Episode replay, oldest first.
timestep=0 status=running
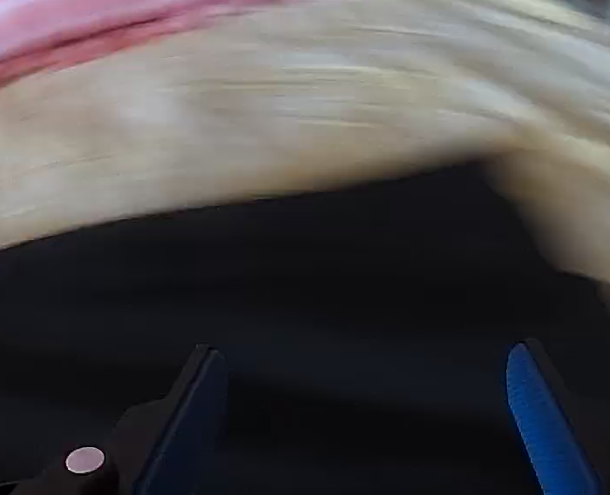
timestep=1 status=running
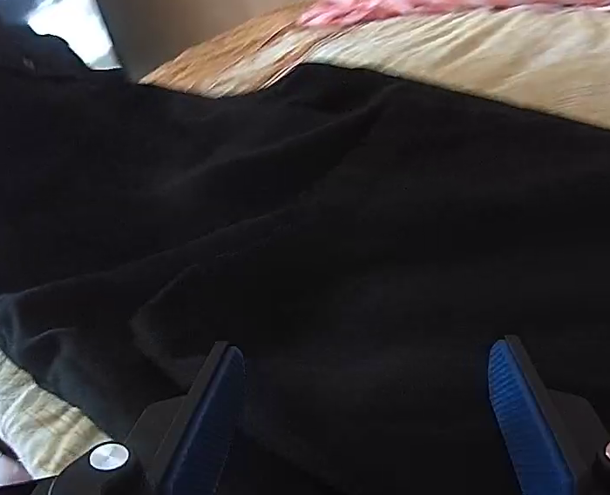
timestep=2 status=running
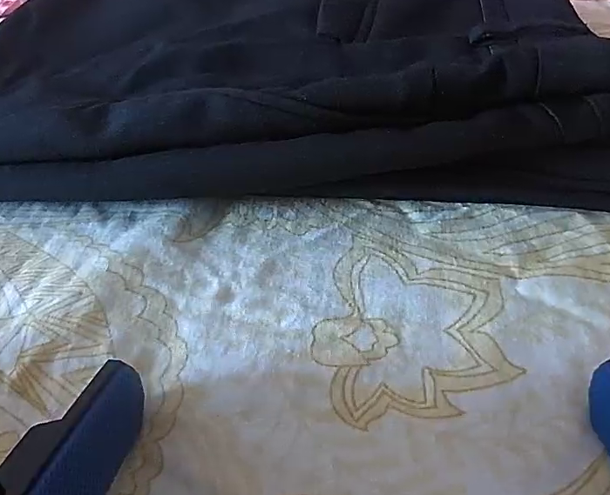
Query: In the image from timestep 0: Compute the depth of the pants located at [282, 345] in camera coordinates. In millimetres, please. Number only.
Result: 181
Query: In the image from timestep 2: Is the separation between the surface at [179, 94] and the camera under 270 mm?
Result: Yes.
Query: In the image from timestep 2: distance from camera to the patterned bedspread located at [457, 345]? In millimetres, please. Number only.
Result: 126
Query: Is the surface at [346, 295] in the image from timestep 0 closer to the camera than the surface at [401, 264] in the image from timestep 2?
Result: No.
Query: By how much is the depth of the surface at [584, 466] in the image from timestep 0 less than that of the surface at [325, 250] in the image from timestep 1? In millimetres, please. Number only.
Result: 147
